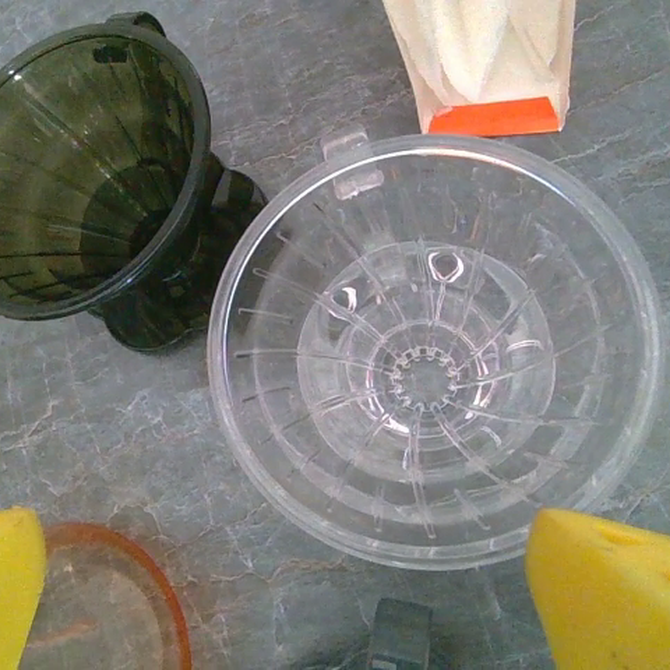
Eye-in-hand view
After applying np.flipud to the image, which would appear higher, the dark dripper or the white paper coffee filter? the dark dripper
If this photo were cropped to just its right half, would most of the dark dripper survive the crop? no
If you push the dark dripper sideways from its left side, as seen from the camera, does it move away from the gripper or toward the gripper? toward the gripper
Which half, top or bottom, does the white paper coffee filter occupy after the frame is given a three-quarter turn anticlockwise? bottom
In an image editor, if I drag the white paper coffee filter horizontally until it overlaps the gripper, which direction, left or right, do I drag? left
